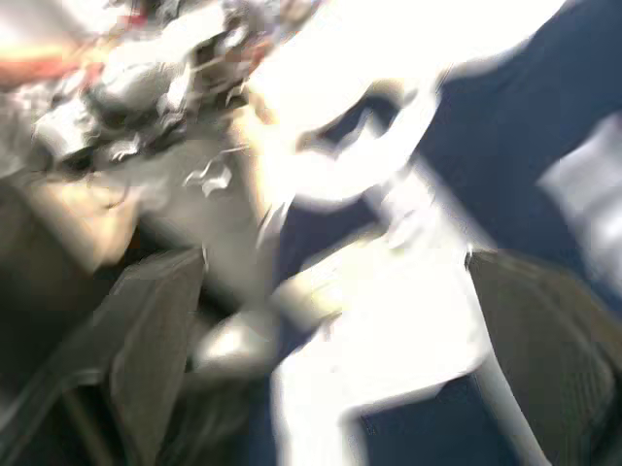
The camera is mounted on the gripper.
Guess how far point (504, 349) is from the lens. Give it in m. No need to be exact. approximately 0.09 m
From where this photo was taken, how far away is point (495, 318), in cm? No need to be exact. approximately 9 cm
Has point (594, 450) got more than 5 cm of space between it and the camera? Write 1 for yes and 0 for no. 1
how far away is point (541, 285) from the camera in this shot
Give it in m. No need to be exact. approximately 0.07 m
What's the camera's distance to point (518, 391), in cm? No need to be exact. approximately 8 cm
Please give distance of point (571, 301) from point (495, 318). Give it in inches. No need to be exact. approximately 1 in
